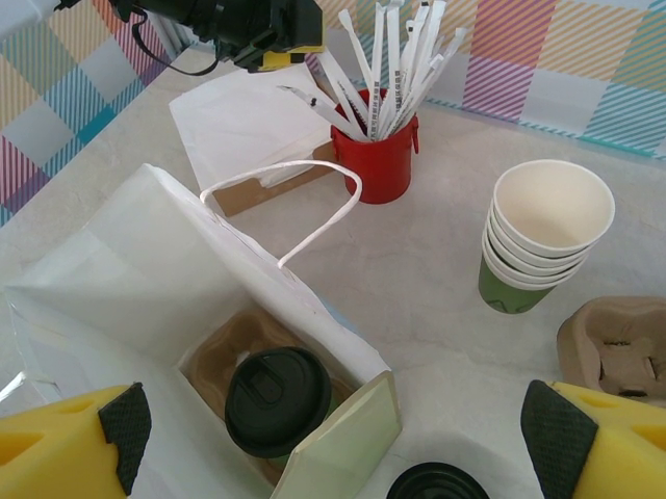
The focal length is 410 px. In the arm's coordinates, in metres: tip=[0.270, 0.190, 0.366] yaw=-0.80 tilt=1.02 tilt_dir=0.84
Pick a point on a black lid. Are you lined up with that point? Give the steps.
Black lid: pixel (278, 399)
Spot straight below the gripper: (376, 482)
Gap right in the image ≈ -0.067 m
Gap up in the image ≈ 0.049 m
Image right, in the arm's axes = (cos(yaw), sin(yaw)) = (cos(-0.80), sin(-0.80)) = (0.697, -0.717)
Image up, in the arm's axes = (-sin(yaw), cos(yaw)) = (0.717, 0.697)
Move = gap right × image right + gap up × image up = -0.067 × (0.697, -0.717) + 0.049 × (0.717, 0.697) = (-0.012, 0.082) m
New position = tip + move = (0.270, 0.190) + (-0.012, 0.082) = (0.258, 0.272) m
Length of the move = √((-0.012)² + 0.082²) = 0.083 m
Lined up (within 0.02 m)? 0.083 ≥ 0.02, so no
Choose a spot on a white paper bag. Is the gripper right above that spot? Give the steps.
White paper bag: pixel (121, 301)
Spot straight below the gripper: (376, 482)
Gap right in the image ≈ -0.186 m
Gap up in the image ≈ 0.115 m
Image right, in the arm's axes = (cos(yaw), sin(yaw)) = (cos(-0.80), sin(-0.80)) = (0.697, -0.717)
Image up, in the arm's axes = (-sin(yaw), cos(yaw)) = (0.717, 0.697)
Move = gap right × image right + gap up × image up = -0.186 × (0.697, -0.717) + 0.115 × (0.717, 0.697) = (-0.047, 0.214) m
New position = tip + move = (0.270, 0.190) + (-0.047, 0.214) = (0.223, 0.404) m
Length of the move = √((-0.047)² + 0.214²) = 0.219 m
Lined up (within 0.02 m)? 0.219 ≥ 0.02, so no
